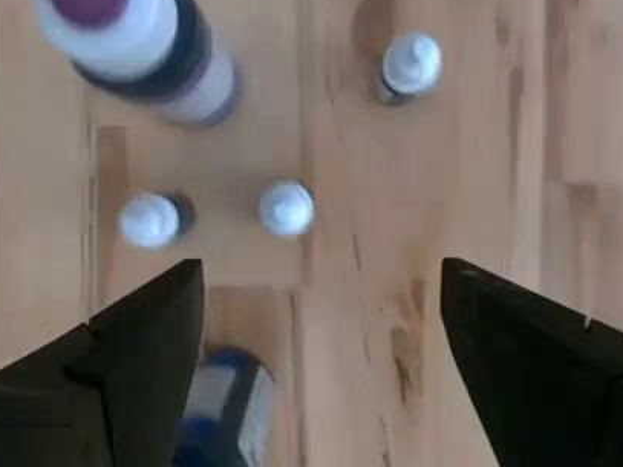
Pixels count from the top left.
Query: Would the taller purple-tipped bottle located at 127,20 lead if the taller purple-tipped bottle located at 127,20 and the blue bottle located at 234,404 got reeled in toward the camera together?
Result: Yes.
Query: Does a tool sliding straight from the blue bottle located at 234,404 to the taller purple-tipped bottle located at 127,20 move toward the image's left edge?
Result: Yes.
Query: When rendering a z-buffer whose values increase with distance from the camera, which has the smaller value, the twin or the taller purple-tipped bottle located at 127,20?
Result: The taller purple-tipped bottle.
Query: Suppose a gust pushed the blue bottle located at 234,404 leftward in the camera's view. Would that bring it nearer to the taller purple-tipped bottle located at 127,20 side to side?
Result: Yes.
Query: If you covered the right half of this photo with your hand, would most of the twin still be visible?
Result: Yes.
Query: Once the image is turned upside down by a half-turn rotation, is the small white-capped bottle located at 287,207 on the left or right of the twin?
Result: Left.
